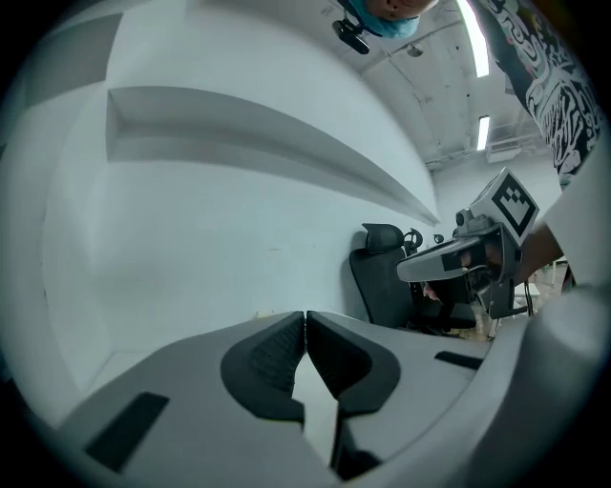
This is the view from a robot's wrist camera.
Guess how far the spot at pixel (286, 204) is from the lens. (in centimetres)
About 57.5 cm
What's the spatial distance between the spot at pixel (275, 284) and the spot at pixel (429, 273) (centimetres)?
About 47.4 cm
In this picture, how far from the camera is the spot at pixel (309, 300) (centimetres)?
About 59.7 cm
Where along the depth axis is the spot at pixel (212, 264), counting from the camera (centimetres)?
About 39.8 cm
